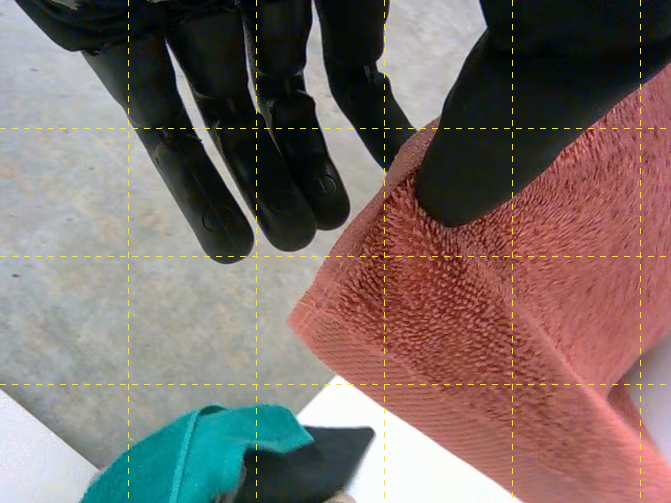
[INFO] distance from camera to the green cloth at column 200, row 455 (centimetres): 35.0
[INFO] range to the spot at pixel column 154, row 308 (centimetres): 65.2
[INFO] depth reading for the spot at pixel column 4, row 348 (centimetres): 59.6
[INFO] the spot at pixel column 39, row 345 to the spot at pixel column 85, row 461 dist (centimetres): 18.9
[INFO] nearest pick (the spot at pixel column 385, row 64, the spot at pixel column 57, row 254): spot at pixel column 57, row 254
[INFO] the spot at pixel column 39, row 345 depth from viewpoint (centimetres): 60.8
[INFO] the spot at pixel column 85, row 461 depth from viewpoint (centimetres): 61.6
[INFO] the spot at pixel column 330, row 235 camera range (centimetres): 73.3
